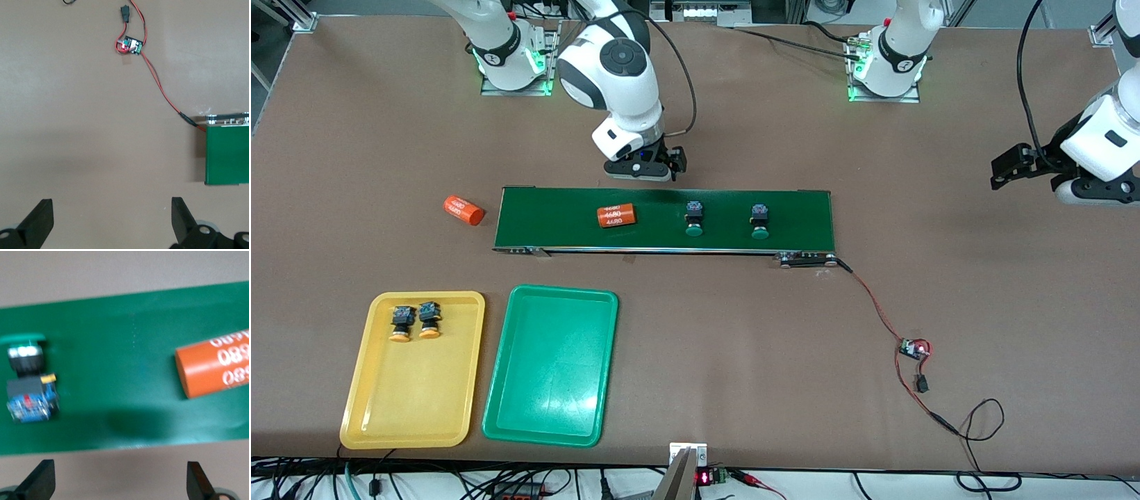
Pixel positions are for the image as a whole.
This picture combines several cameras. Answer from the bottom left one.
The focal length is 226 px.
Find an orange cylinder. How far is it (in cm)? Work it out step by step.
Pixel: (230, 361)
Edge pixels: (226, 335), (239, 385)
Apparent size = sqrt((239 - 226)**2 + (385 - 335)**2) = 52 px
Actual size ~ 4.4 cm
Distance from the camera = focal length * actual size / apparent size = 226 * 4.4 / 52 = 19.1 cm
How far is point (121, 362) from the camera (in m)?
0.21
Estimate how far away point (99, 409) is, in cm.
21.8
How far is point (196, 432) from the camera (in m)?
0.21
